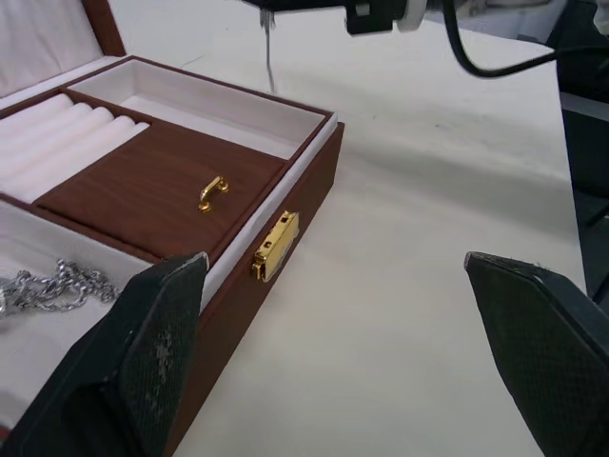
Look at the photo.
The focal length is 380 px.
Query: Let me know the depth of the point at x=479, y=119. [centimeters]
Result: 37.6 centimeters
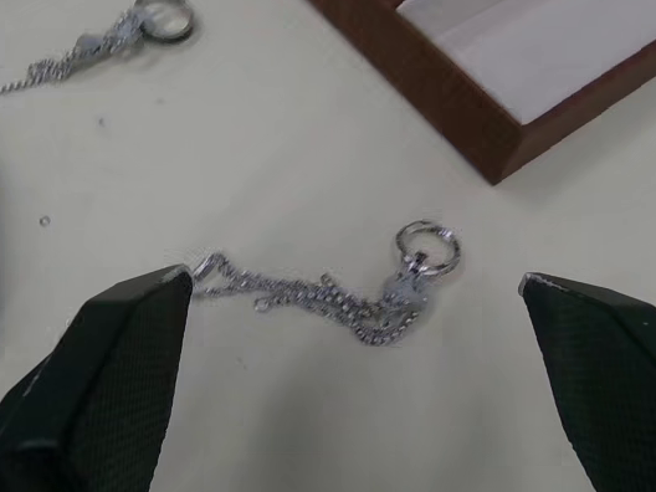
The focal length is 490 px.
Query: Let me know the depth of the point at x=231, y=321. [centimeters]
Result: 14.0 centimeters
